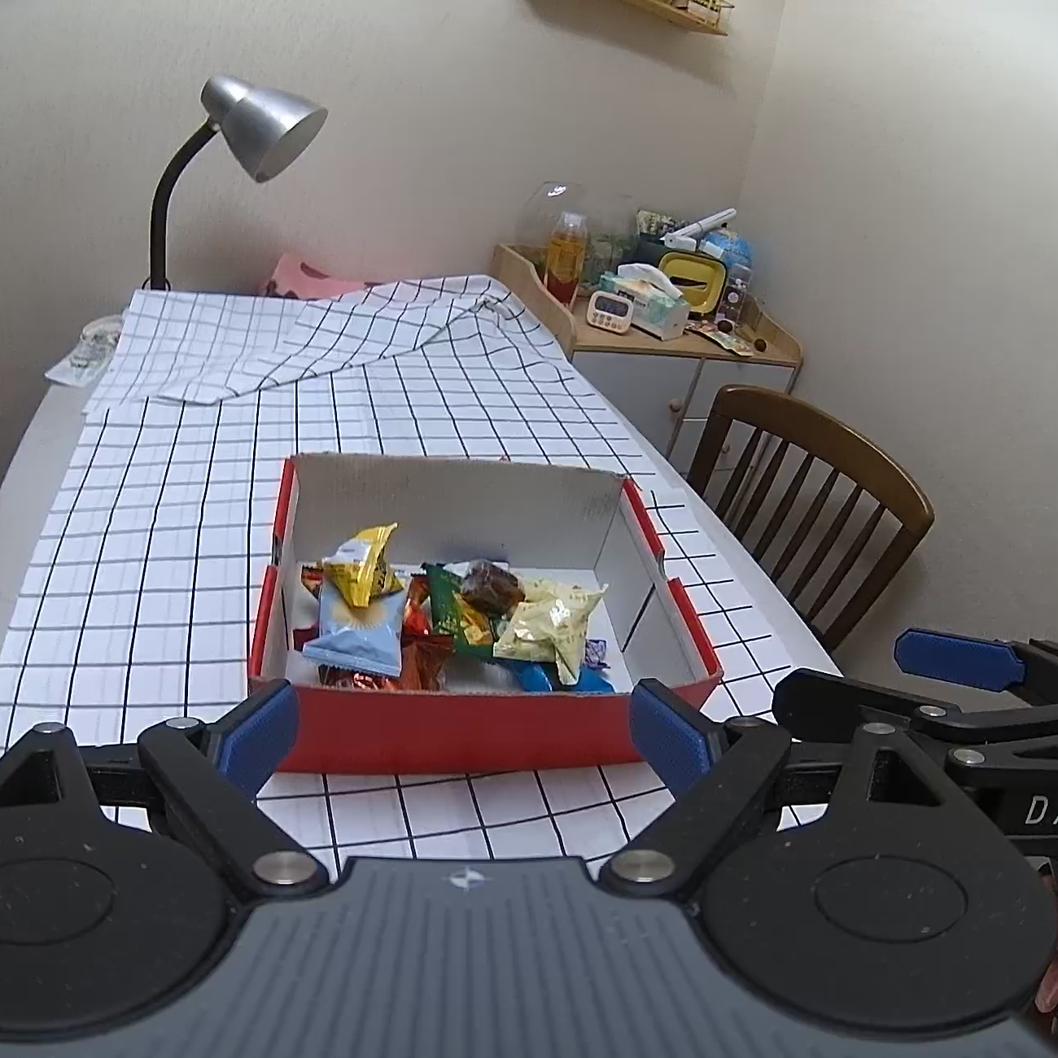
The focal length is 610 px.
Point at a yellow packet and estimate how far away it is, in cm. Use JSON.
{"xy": [360, 570], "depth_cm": 38.0}
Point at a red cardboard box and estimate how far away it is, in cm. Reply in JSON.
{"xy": [563, 523], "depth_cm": 53.5}
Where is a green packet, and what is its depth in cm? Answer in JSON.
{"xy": [455, 618], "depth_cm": 43.8}
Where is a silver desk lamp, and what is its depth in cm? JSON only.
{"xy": [265, 126], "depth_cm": 62.5}
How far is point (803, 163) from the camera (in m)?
1.002
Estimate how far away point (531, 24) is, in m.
0.828
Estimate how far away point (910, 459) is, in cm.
94.2
